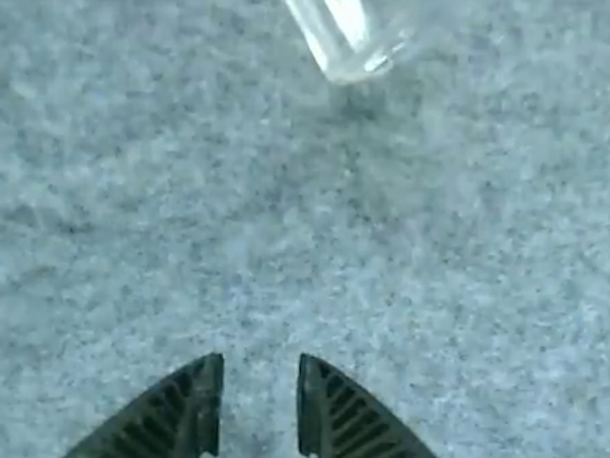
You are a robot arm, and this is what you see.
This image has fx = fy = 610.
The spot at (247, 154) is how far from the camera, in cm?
13.3 centimeters
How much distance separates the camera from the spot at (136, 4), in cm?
13.1 centimeters
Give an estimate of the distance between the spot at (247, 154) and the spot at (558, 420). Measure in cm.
9.4 centimeters
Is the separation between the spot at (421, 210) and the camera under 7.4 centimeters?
no
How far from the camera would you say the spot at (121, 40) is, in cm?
13.0 centimeters
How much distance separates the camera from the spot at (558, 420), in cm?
14.3 centimeters
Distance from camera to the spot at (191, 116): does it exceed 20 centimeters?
no
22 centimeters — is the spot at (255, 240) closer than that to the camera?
yes
